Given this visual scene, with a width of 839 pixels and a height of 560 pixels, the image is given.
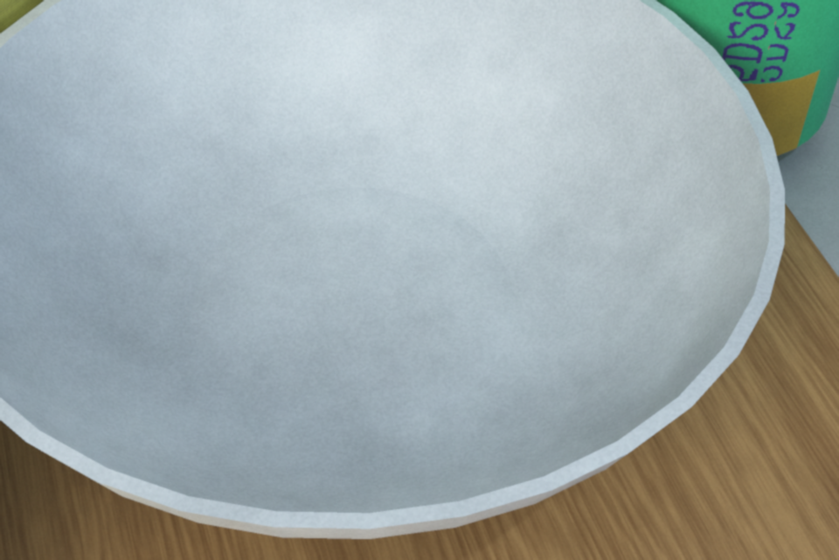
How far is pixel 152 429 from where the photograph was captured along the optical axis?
27.5 centimetres

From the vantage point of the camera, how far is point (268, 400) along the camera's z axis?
0.29 m

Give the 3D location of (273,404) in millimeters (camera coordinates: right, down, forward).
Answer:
(-32, 27, 290)

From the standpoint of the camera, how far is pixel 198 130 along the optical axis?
1.096ft

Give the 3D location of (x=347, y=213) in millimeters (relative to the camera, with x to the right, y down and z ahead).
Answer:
(-18, -16, 329)

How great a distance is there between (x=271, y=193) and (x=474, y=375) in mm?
75

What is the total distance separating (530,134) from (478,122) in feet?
0.05

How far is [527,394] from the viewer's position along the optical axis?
11.45 inches

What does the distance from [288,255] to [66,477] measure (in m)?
0.07

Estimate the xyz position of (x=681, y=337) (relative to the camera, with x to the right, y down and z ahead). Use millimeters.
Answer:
(54, 12, 273)

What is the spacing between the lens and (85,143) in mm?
317

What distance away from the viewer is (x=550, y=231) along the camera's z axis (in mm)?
322

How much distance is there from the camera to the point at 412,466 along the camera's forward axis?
0.28m

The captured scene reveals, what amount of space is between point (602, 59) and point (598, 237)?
4.5 cm

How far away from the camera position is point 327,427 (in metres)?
0.29

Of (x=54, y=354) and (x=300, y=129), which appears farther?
(x=300, y=129)

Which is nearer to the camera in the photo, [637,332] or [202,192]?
[637,332]

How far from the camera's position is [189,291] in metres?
0.31

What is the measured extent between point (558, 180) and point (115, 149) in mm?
108

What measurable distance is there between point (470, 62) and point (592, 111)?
0.118 ft

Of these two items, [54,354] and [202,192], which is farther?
[202,192]
